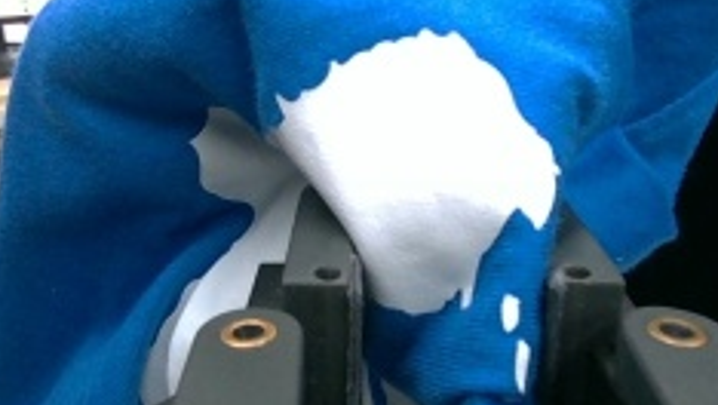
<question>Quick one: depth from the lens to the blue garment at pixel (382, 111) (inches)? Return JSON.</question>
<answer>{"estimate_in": 3.3}</answer>
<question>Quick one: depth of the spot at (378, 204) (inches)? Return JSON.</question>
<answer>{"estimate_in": 3.3}</answer>
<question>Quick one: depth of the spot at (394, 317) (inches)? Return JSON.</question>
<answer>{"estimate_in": 3.4}</answer>
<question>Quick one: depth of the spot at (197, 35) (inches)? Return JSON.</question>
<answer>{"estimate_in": 3.5}</answer>
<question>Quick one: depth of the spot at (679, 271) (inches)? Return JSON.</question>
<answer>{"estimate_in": 43.4}</answer>
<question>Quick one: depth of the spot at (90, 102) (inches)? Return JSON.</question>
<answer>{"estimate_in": 3.8}</answer>
